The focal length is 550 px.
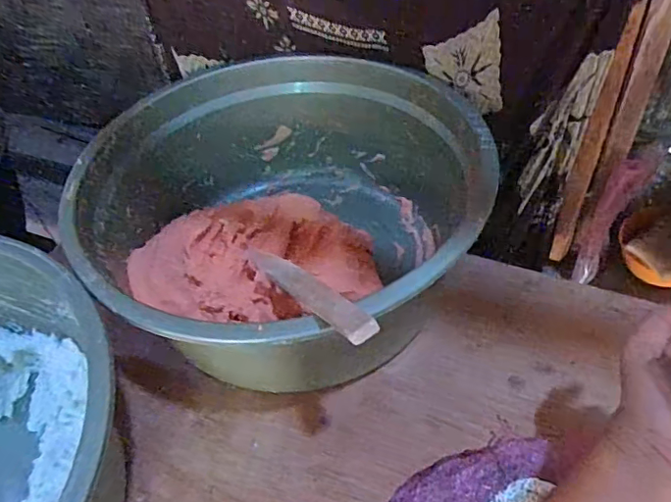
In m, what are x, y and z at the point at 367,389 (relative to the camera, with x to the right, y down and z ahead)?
(0.032, 0.140, 0.556)

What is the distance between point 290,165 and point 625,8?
0.446m

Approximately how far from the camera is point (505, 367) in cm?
56.6

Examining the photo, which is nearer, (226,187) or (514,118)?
(514,118)

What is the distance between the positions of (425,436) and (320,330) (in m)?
0.195

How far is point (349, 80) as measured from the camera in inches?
27.18

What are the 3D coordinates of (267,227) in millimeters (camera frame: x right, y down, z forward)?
(-78, -26, 632)

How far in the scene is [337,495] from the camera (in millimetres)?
495

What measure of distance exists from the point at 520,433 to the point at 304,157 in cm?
45.0

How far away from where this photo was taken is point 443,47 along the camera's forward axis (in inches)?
23.45

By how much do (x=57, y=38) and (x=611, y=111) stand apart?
983mm

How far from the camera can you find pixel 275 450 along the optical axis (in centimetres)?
52.7

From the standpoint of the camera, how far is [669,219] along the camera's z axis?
0.709m

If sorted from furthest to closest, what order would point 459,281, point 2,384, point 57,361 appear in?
point 459,281
point 2,384
point 57,361

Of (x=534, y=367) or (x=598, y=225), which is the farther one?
(x=598, y=225)

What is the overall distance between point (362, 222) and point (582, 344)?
29.4 centimetres

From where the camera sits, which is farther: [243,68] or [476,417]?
[243,68]

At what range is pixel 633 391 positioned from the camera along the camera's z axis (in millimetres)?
375

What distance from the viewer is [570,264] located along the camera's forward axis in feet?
2.372

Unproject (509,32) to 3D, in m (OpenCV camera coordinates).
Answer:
(0.169, -0.212, 0.536)

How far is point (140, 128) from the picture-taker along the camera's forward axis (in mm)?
645

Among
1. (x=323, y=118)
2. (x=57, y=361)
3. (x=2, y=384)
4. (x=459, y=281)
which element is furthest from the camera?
(x=323, y=118)

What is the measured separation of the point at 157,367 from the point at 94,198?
7.50 inches
